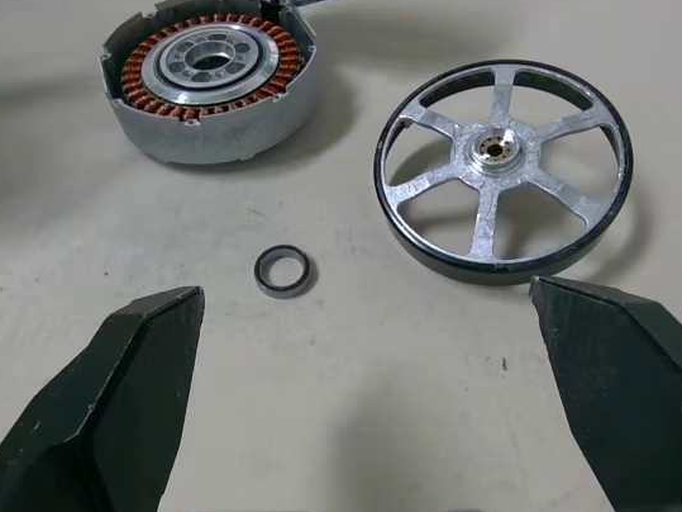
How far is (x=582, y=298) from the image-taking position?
0.290ft

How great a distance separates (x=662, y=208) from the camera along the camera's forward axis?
7.13 inches

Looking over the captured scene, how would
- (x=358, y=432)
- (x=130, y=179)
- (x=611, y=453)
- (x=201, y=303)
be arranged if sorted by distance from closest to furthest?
(x=611, y=453), (x=201, y=303), (x=358, y=432), (x=130, y=179)

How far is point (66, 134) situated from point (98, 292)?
87mm

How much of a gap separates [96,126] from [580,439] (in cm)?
21.5

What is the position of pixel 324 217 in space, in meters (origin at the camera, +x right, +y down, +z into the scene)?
(-0.006, -0.014, 0.187)

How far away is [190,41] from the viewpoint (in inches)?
8.21

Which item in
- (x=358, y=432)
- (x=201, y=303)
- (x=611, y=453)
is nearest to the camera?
(x=611, y=453)

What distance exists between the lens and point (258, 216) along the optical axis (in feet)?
0.615

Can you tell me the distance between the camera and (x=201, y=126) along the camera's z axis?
0.584 feet

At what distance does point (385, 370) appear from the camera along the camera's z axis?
15.5 cm

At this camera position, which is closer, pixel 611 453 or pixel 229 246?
pixel 611 453

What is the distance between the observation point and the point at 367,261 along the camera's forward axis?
0.578ft

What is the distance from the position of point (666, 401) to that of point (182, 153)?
169mm

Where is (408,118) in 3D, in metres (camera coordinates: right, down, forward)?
(0.024, -0.050, 0.181)

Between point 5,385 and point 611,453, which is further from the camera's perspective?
point 5,385

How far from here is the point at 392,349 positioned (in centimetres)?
15.9

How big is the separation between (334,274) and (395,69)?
11.1 centimetres

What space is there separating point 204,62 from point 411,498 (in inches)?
7.29

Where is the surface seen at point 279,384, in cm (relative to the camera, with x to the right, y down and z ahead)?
(-1.9, 3.9, 15.3)

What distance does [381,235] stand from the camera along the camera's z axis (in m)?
0.182

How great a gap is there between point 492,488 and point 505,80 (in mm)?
131

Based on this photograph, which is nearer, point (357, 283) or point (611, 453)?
point (611, 453)
